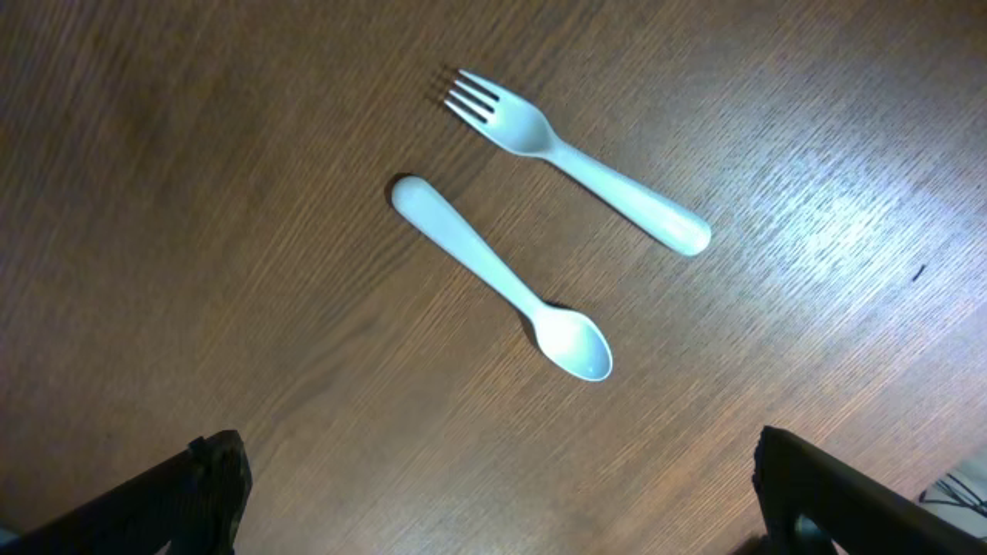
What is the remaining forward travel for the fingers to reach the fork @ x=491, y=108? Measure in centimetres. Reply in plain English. Still 19.0 centimeters.
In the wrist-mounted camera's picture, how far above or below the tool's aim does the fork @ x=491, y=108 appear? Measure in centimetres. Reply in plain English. Around 4.3 centimeters up, I think.
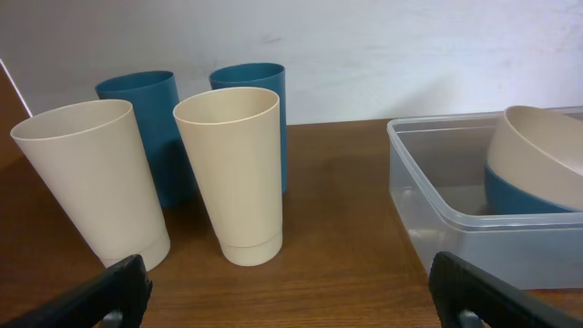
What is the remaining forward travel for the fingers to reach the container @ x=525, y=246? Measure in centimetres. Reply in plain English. Still 10.3 centimeters.
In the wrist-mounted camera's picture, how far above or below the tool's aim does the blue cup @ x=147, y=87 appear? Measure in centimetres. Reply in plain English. Around 0.6 centimeters up, I think.
